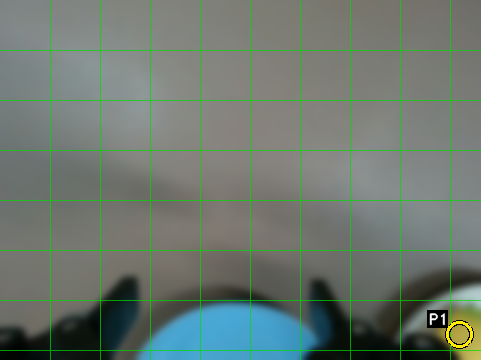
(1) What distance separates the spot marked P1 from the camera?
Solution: about 27.8 cm
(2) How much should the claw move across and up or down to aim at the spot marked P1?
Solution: right 21.8 cm, down 9.3 cm
